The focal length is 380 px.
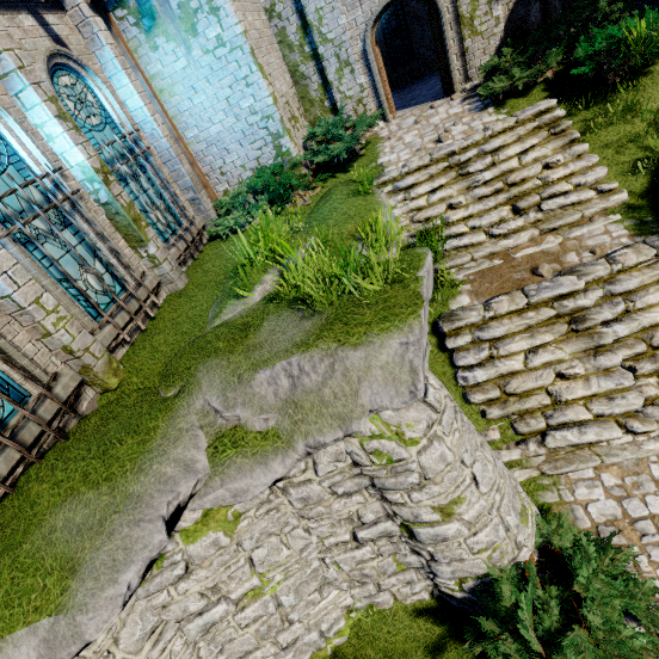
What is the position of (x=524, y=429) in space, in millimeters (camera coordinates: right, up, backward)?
(3373, -1744, -6628)

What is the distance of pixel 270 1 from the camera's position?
11.1 metres

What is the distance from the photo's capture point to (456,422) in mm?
4599

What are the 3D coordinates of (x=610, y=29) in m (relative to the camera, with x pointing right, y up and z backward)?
(5.89, 6.28, -8.47)

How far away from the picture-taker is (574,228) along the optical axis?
8.12m

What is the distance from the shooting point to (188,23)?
905cm

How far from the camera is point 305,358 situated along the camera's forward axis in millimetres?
4467

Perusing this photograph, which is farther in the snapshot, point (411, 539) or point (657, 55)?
point (657, 55)

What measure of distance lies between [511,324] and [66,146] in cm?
867

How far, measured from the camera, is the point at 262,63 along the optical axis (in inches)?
383

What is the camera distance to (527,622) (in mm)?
4198

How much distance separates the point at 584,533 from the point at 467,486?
2257 mm

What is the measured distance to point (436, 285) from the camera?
8563 mm

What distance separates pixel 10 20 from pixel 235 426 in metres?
8.19

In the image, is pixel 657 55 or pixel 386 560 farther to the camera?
pixel 657 55

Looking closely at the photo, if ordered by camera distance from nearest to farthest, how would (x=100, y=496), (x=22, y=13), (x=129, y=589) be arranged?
(x=129, y=589) → (x=100, y=496) → (x=22, y=13)

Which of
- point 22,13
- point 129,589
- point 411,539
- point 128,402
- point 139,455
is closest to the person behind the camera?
point 129,589

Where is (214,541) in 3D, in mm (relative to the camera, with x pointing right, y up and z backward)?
(-1374, -2526, -4396)

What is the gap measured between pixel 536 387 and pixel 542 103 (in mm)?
7005

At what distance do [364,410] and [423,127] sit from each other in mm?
9908

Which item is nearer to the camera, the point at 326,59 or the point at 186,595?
the point at 186,595

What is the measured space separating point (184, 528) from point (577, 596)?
5033 mm

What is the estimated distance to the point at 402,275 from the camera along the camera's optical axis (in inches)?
196
